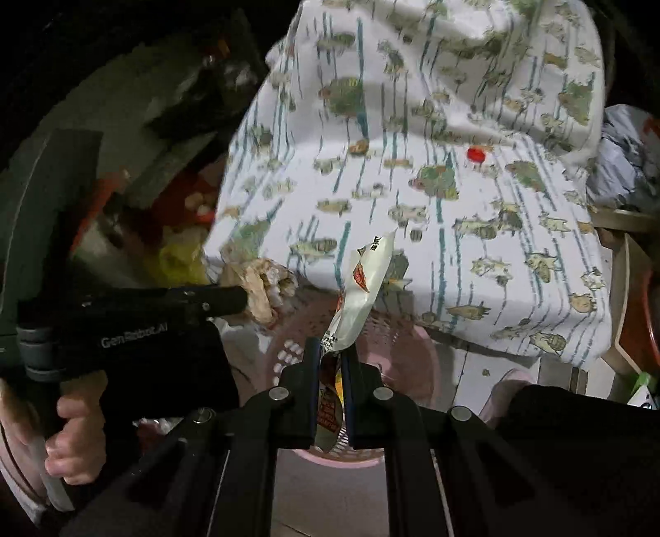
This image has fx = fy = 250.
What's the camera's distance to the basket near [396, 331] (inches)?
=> Depth: 14.9 inches.
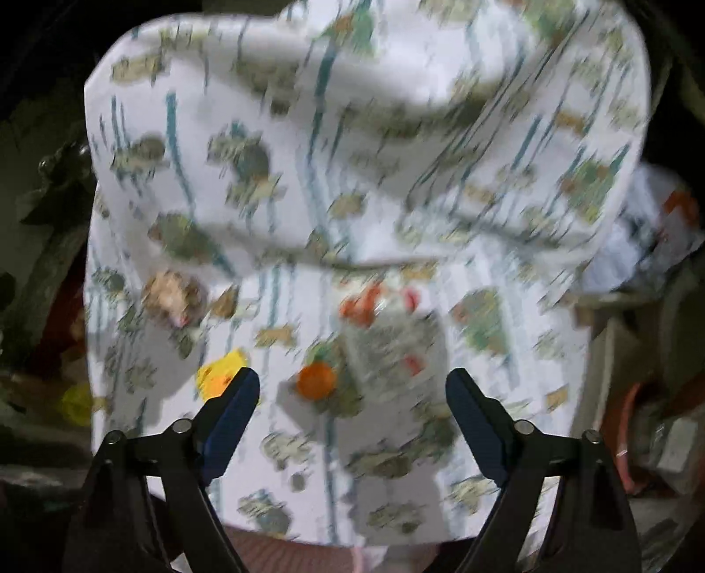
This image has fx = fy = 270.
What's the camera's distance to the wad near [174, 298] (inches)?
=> Depth: 8.7 inches.
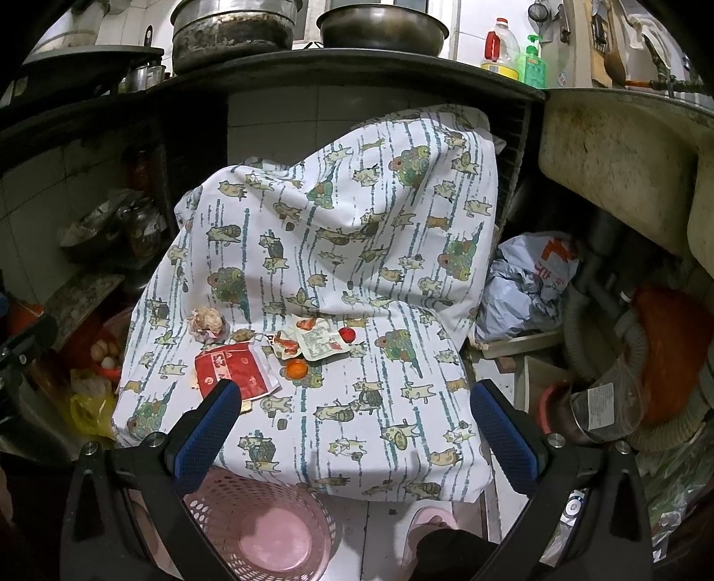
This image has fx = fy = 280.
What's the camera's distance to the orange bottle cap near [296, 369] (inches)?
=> Depth: 15.4 inches.
